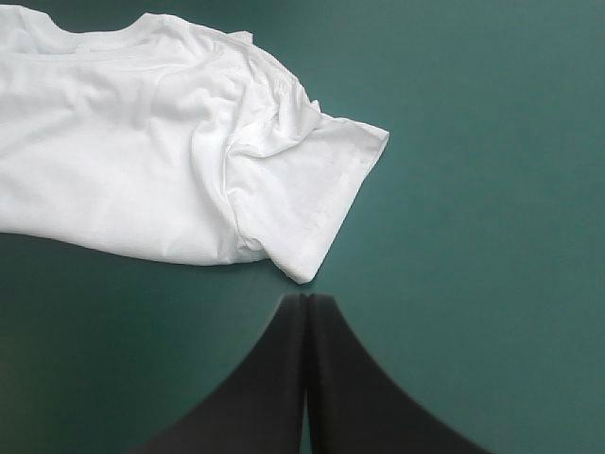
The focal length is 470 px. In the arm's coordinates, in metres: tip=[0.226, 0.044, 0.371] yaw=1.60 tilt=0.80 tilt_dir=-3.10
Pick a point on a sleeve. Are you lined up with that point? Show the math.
Sleeve: pixel (311, 180)
Going straight down, the gripper lands at: (302, 393)
Offset right in the image ≈ 0.005 m
Offset up in the image ≈ 0.197 m
Image right, in the arm's axes = (cos(yaw), sin(yaw)) = (cos(1.60), sin(1.60)) = (-0.029, 1.000)
Image up, in the arm's axes = (-sin(yaw), cos(yaw)) = (-1.000, -0.029)
Move = offset right * image right + offset up * image up = 0.005 * (-0.029, 1.000) + 0.197 * (-1.000, -0.029) = (-0.197, -0.001) m
Target = tip + move = (0.226, 0.044) + (-0.197, -0.001) = (0.029, 0.043) m
Distance to move = sqrt((-0.197)^2 + (-0.001)^2) = 0.197 m
Lined up (within 0.02 m)? 0.197 >= 0.02, so no
